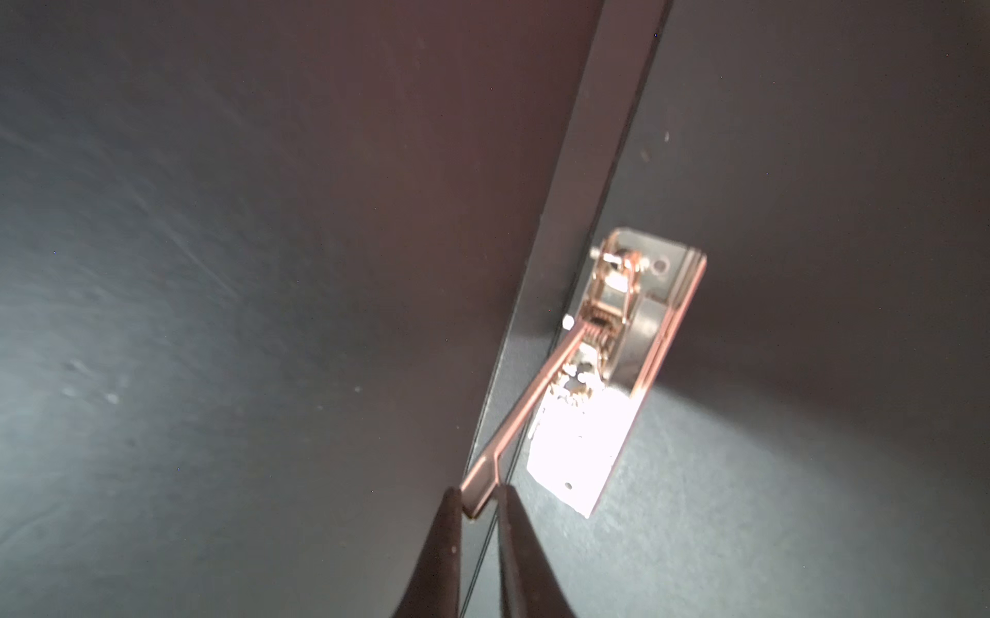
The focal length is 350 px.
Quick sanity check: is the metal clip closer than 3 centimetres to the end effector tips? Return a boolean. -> false
